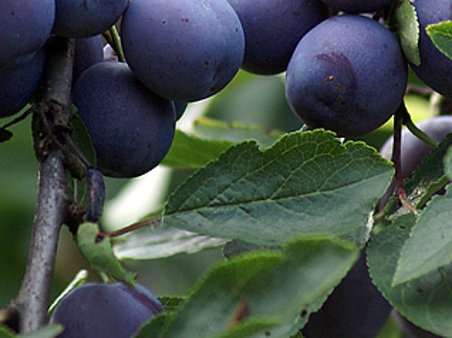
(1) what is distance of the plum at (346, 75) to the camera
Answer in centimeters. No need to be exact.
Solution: It's 34 centimeters away.
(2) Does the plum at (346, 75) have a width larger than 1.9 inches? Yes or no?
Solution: No
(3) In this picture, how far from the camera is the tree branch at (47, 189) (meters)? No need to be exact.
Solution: Looks like 0.32 meters.
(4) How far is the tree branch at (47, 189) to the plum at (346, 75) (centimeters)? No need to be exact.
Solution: Best guess: 7 centimeters.
